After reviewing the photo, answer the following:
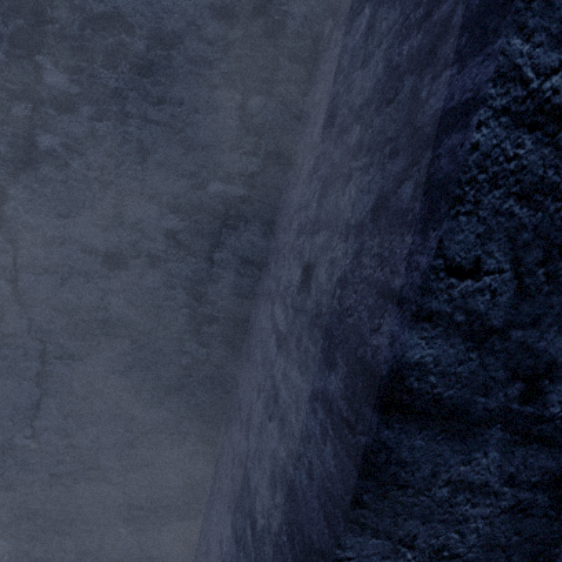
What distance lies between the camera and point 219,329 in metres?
3.40

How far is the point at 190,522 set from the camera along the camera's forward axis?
11.7 ft

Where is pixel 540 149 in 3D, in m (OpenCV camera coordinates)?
(0.50, -0.25, 0.92)

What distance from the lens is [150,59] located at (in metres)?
3.12

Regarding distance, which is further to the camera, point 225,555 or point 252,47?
point 252,47

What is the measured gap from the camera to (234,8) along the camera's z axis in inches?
125

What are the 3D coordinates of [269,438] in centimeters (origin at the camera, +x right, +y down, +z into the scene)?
(-5, 69, 185)

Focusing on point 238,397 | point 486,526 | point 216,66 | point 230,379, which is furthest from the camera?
point 230,379

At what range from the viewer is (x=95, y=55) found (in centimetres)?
306

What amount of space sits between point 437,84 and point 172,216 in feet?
8.01

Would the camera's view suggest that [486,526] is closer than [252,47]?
Yes

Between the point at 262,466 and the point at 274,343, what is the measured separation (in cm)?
62

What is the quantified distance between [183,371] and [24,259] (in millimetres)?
1452

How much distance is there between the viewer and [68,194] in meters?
3.13

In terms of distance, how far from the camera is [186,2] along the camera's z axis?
3.11 meters

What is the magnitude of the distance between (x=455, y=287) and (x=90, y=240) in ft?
9.48

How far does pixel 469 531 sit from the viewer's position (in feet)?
3.34

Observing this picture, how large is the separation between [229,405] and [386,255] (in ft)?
8.40

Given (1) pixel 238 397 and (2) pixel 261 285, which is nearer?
(1) pixel 238 397

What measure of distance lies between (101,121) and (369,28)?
201 cm

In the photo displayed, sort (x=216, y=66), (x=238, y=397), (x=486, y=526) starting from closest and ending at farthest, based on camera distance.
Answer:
1. (x=486, y=526)
2. (x=238, y=397)
3. (x=216, y=66)

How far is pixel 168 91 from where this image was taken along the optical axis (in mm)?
3162

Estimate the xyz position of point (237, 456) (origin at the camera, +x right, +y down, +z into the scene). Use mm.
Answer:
(-258, 1034, 2486)
